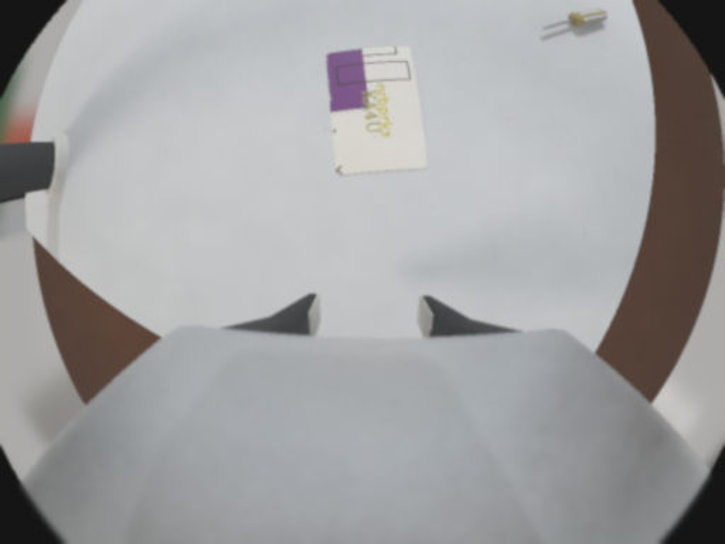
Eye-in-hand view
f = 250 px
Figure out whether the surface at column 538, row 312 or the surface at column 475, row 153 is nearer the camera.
the surface at column 475, row 153
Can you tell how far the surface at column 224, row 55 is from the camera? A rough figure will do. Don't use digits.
eleven centimetres
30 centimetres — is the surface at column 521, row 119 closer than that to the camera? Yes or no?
yes
